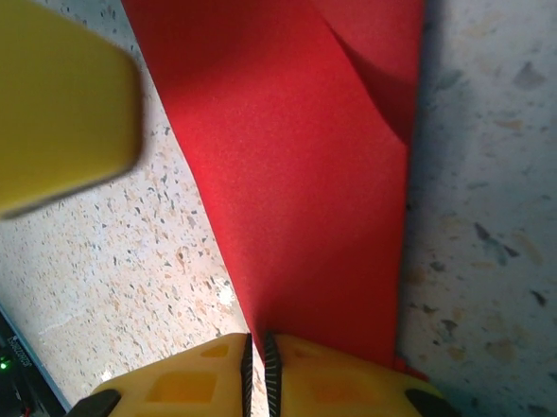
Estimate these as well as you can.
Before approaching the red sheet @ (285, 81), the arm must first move 0.004 m right and 0.064 m up.
